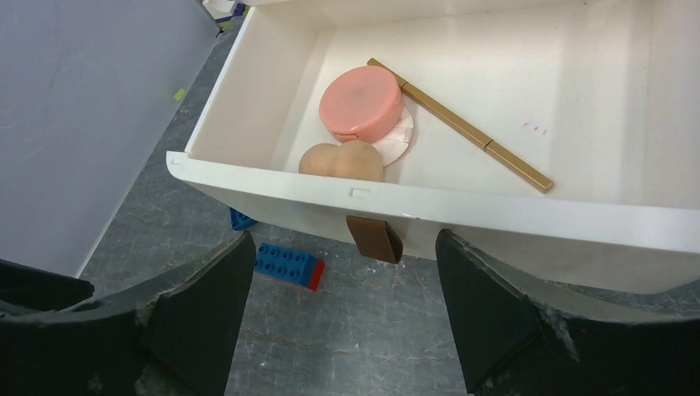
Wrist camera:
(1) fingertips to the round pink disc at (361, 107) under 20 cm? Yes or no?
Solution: Yes
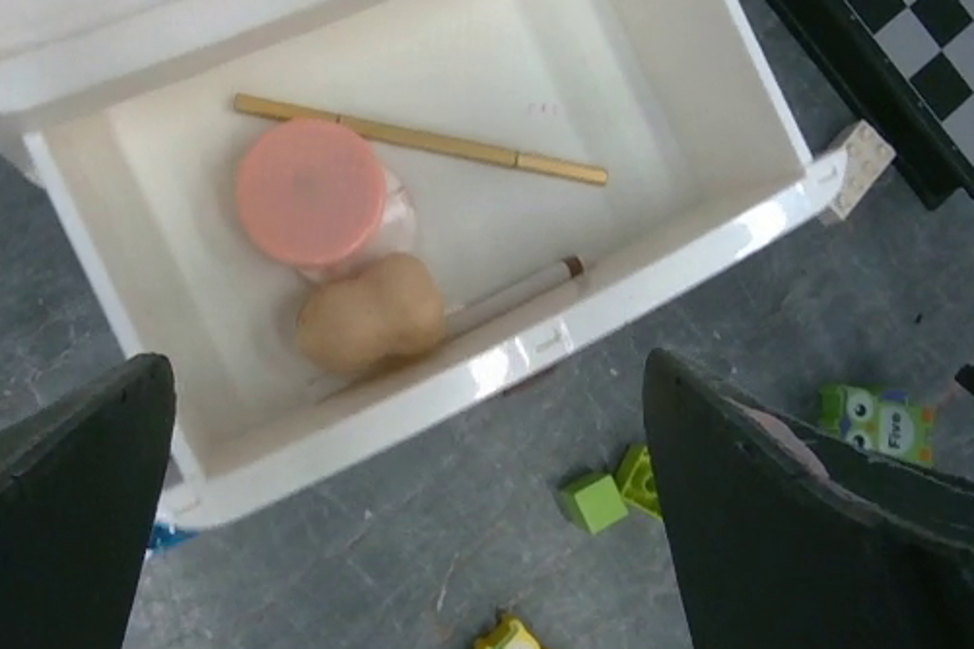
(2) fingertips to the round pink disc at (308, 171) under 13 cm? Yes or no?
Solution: No
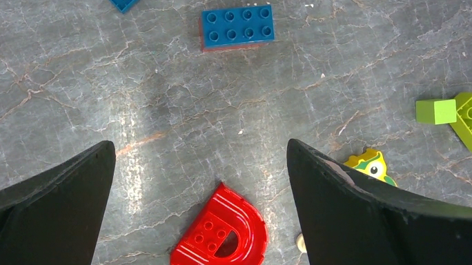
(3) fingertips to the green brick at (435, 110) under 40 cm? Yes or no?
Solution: Yes
